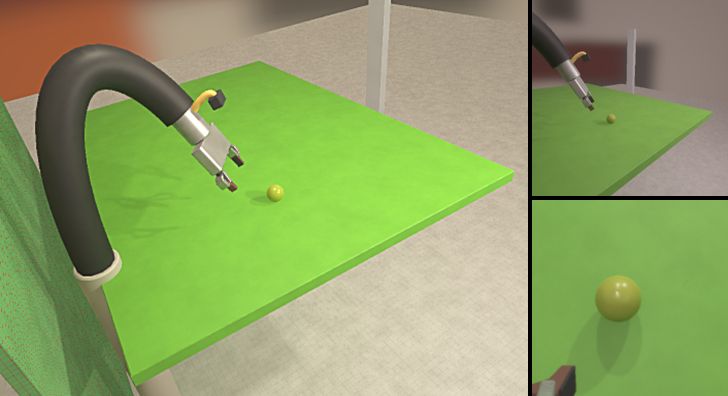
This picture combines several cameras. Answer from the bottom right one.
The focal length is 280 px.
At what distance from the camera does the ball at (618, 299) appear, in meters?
About 0.221 meters
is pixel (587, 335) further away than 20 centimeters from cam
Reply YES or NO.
YES
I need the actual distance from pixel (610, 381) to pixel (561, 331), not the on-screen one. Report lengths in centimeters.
About 6.3 centimeters
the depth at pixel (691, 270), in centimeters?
About 27.0 centimeters
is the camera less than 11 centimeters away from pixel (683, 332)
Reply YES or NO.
NO
